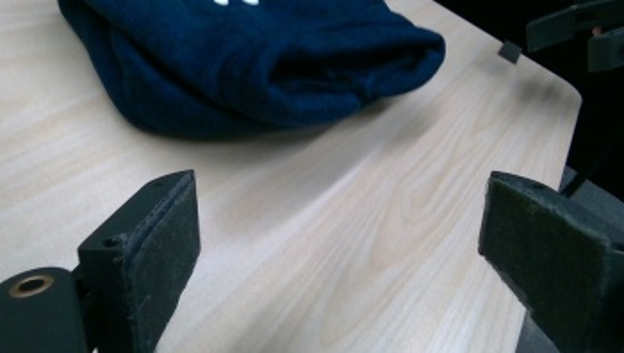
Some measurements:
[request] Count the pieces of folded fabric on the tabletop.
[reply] One.
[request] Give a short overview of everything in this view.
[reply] A bunched-up dark blue fabric item with small white marks rests on a light wood-grain tabletop with a rounded corner. Black gripper jaws reach in from the left and right edges, and more dark hardware shows at the upper right. The area beyond the table is dark.
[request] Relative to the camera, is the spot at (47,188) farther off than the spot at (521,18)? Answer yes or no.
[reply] no
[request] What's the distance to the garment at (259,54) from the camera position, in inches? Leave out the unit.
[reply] 6.1
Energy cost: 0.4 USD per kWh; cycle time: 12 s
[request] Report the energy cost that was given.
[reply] 0.4 USD per kWh
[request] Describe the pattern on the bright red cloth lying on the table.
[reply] The cloth is dark blue, not red.
